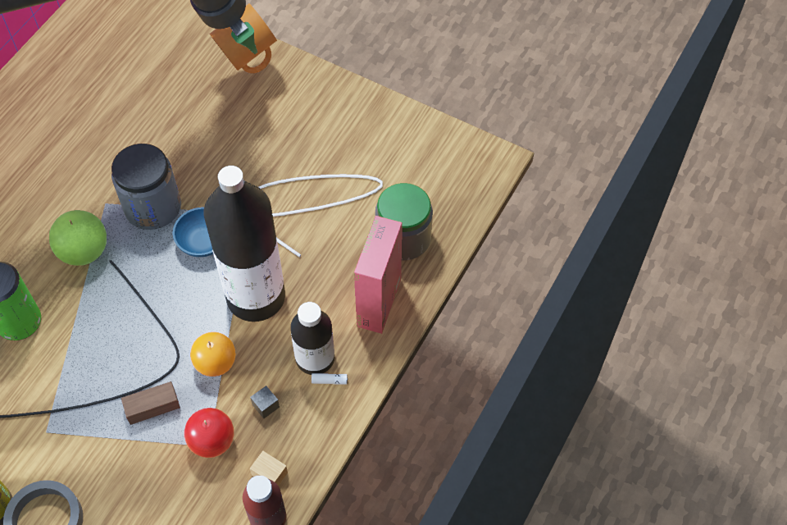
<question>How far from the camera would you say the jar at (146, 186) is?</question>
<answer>Approximately 1.63 m.</answer>
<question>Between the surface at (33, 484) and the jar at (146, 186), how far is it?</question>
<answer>The distance is about 0.44 m.</answer>
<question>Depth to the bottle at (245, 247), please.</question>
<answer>Roughly 1.46 m from the viewpoint.</answer>
